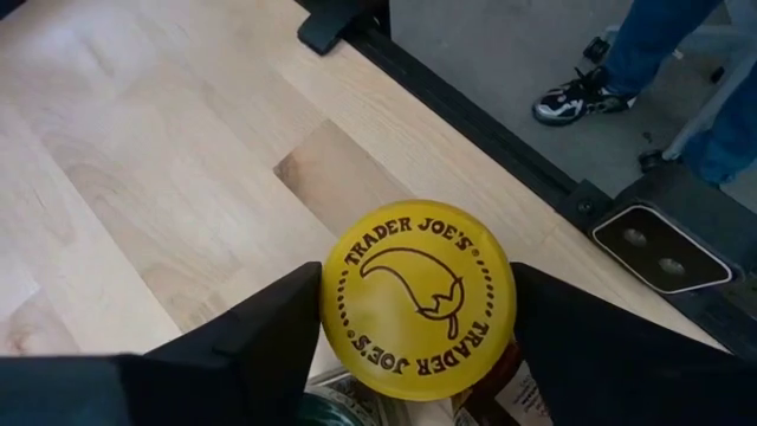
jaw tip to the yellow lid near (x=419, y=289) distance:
19 mm
